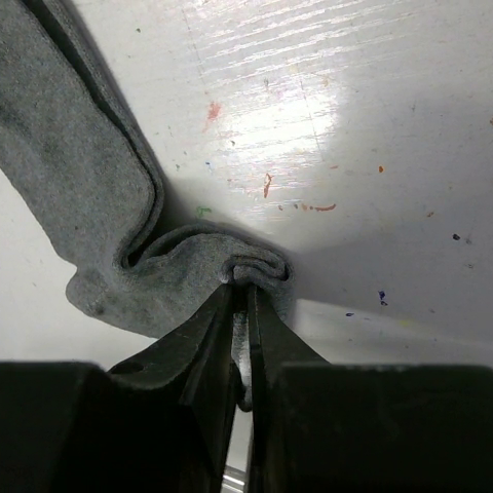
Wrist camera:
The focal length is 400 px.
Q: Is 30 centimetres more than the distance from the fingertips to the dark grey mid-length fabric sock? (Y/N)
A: Y
